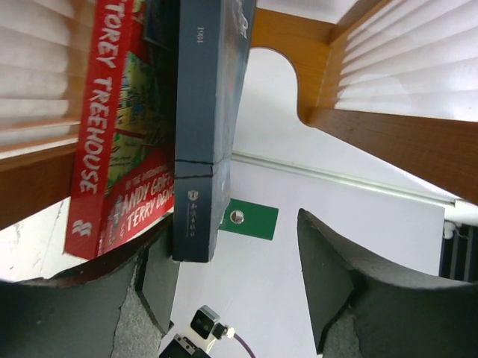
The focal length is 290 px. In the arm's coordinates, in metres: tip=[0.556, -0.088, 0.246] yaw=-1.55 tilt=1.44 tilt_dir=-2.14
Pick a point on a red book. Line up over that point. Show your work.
Red book: at (122, 186)
Where the gripper would land: (143, 201)
Offset right in the picture ≈ 0.005 m (as if seen from straight overhead; perspective puts the point's pixel left of the landing spot)
Offset up in the picture ≈ 0.025 m
Picture right, in the arm's axes = (cos(yaw), sin(yaw)) = (cos(-1.55), sin(-1.55)) = (0.021, -1.000)
Picture up, in the arm's axes = (-sin(yaw), cos(yaw)) = (1.000, 0.021)
Move = offset right × picture right + offset up × picture up = 0.005 × (0.021, -1.000) + 0.025 × (1.000, 0.021) = (0.025, -0.004) m
Goal = tip + move = (0.556, -0.088) + (0.025, -0.004) = (0.581, -0.092) m
Distance to move = √(0.025² + (-0.004)²) = 0.025 m
Lined up before moving (within 0.02 m)? 0.025 ≥ 0.02, so no
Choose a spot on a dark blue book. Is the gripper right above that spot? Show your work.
Dark blue book: at (214, 26)
Where the gripper would land: (143, 201)
Offset right in the picture ≈ 0.067 m
Offset up in the picture ≈ 0.051 m
Picture right, in the arm's axes = (cos(yaw), sin(yaw)) = (cos(-1.55), sin(-1.55)) = (0.021, -1.000)
Picture up, in the arm's axes = (-sin(yaw), cos(yaw)) = (1.000, 0.021)
Move = offset right × picture right + offset up × picture up = 0.067 × (0.021, -1.000) + 0.051 × (1.000, 0.021) = (0.052, -0.066) m
Goal = tip + move = (0.556, -0.088) + (0.052, -0.066) = (0.608, -0.154) m
Distance to move = √(0.052² + (-0.066)²) = 0.084 m
Lined up (within 0.02 m)? 0.084 ≥ 0.02, so no
